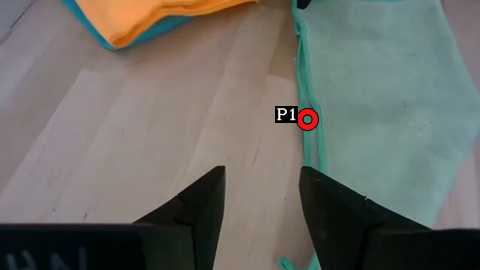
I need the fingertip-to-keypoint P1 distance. 157 mm
